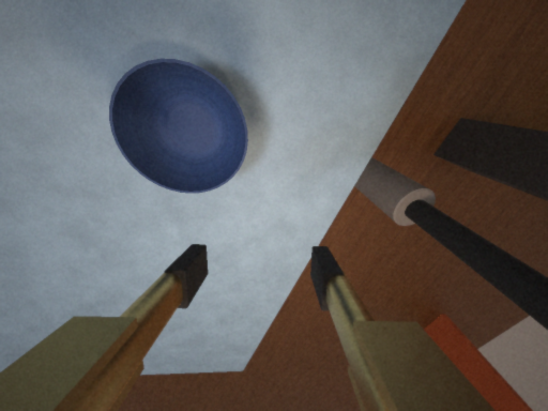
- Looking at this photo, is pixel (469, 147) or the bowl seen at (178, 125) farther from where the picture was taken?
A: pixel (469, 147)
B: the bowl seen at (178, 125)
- A
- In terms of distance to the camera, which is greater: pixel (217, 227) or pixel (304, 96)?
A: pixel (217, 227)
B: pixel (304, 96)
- A
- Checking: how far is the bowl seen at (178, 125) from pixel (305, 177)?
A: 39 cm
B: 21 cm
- B
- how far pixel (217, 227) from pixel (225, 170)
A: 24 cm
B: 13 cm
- B
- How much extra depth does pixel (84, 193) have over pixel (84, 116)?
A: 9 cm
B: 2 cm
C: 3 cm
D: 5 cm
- D
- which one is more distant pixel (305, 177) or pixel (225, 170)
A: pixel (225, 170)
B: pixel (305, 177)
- B
